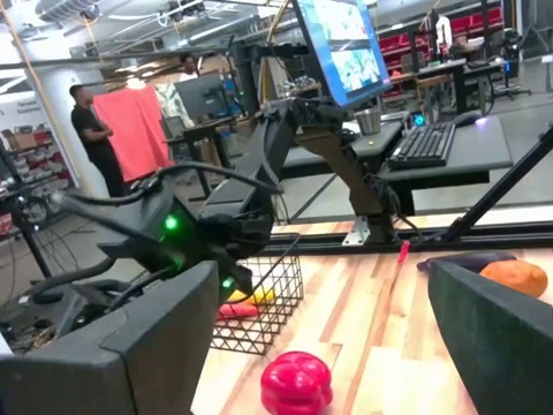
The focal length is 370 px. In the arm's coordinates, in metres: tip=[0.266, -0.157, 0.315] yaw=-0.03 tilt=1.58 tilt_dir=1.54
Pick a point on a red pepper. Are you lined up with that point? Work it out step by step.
Red pepper: pixel (296, 376)
Where the gripper would land if lowered straight down: below the picture
Error right in the picture ≈ -0.056 m
Error up in the picture ≈ 0.253 m
Picture right, in the arm's axes = (cos(yaw), sin(yaw)) = (cos(-0.03), sin(-0.03)) = (1.000, -0.030)
Picture up, in the arm's axes = (-sin(yaw), cos(yaw)) = (0.030, 1.000)
Move = error right * picture right + error up * picture up = -0.056 * (1.000, -0.030) + 0.253 * (0.030, 1.000) = (-0.048, 0.255) m
Goal = tip + move = (0.266, -0.157) + (-0.048, 0.255) = (0.218, 0.098) m
Distance to move = sqrt((-0.048)^2 + 0.255^2) = 0.259 m
Lined up (within 0.02 m)? 0.259 >= 0.02, so no
